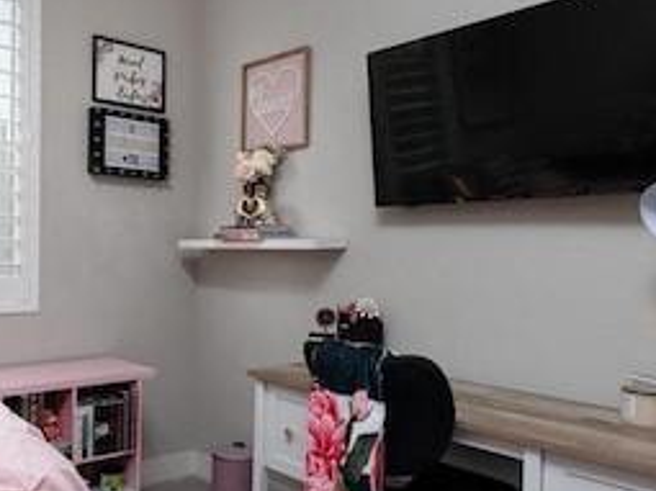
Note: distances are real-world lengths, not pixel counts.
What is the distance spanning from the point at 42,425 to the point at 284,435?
3.34 ft

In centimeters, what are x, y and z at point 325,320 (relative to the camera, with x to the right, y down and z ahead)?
(-3, 29, 265)

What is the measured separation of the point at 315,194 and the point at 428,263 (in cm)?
62

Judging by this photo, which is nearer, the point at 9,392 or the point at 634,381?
the point at 634,381

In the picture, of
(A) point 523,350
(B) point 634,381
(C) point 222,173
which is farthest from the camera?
(C) point 222,173

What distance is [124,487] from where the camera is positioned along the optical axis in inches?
109

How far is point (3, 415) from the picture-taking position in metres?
1.08

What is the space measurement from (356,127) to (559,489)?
1.55 m

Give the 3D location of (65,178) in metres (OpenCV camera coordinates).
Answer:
(-1.19, -0.30, 2.92)

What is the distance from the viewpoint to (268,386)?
235 centimetres

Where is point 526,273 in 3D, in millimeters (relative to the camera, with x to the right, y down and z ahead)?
(600, 96, 2315)

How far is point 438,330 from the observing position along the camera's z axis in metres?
2.52

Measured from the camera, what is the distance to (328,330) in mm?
2755

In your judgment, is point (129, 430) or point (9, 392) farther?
point (129, 430)

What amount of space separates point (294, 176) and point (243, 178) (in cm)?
23

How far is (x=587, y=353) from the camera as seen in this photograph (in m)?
2.18

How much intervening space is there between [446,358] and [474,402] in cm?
41

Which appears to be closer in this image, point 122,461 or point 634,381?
point 634,381

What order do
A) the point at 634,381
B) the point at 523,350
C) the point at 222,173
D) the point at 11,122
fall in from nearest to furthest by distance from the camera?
1. the point at 634,381
2. the point at 523,350
3. the point at 11,122
4. the point at 222,173

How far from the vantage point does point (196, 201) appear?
3.46 meters

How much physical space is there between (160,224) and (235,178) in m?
0.46

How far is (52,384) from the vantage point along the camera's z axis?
2.49 metres

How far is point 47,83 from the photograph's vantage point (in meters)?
2.86
